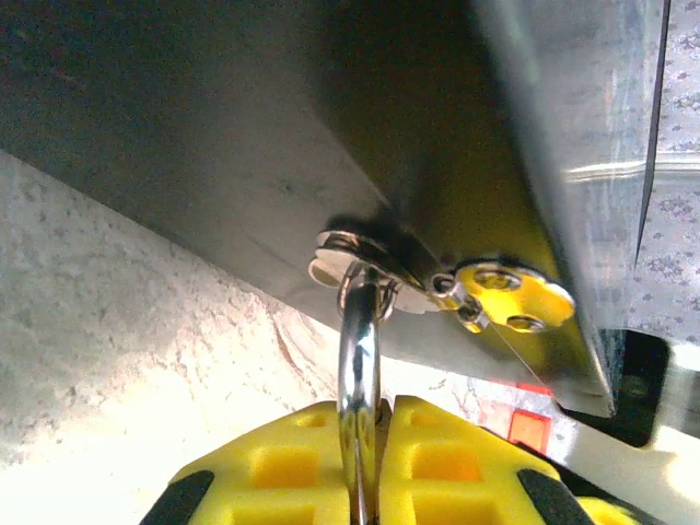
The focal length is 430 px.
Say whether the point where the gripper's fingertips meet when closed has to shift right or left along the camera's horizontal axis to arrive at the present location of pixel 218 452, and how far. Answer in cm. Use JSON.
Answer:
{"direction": "left", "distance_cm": 2.3}

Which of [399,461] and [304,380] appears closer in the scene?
[399,461]

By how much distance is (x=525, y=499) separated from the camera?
0.055 meters

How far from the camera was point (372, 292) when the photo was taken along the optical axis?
2.61 inches

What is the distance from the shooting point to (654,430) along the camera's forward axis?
0.502ft

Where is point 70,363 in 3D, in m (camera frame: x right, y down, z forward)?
(-0.063, 0.022, 0.094)

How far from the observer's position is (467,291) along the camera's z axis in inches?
2.69

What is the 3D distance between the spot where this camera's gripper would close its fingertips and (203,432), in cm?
5.8

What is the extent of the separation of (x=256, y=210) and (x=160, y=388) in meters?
0.068

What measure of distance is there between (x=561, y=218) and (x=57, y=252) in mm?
95

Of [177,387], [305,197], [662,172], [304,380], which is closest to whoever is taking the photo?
[305,197]

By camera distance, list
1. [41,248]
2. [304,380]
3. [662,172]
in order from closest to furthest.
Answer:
[41,248]
[304,380]
[662,172]

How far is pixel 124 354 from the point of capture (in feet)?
0.338

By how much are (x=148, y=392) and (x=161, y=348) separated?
0.038ft

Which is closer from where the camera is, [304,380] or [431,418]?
[431,418]

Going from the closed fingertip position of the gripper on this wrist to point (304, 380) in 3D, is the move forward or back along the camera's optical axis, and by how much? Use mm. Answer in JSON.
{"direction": "forward", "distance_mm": 65}

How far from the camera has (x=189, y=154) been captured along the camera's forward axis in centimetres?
6.0

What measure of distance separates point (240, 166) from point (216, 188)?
1.0 centimetres

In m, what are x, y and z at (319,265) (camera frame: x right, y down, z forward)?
(-0.006, 0.000, 0.077)

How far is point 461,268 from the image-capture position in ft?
0.212

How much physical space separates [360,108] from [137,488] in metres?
0.115

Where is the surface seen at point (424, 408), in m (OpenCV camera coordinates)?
(0.014, 0.028, 0.083)

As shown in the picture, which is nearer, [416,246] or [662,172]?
[416,246]

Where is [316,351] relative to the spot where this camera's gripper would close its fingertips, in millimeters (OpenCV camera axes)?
(-16, -2, 68)

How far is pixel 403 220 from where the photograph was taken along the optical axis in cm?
5.8

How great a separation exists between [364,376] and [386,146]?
0.104 ft

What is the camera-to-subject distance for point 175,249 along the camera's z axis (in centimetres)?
11.0
